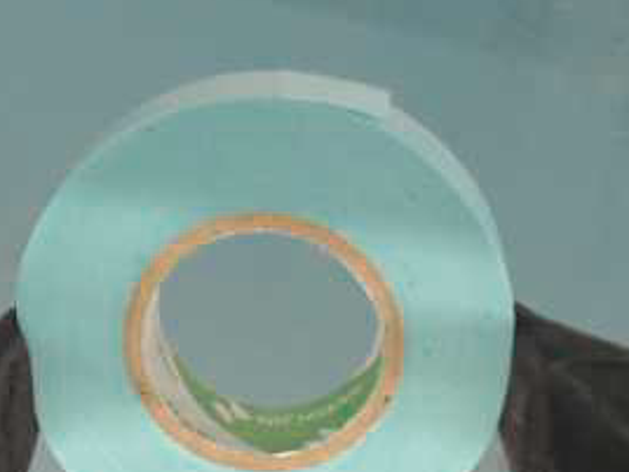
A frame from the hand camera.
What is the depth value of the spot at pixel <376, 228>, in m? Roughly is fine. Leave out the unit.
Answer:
0.15
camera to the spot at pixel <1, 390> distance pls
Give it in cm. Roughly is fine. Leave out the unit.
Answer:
13
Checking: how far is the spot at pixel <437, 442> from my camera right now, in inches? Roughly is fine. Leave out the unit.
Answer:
6
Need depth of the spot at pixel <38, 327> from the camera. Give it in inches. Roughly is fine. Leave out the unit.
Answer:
6
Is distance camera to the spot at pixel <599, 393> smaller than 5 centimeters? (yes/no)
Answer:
No
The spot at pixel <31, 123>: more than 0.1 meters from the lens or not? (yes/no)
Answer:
Yes
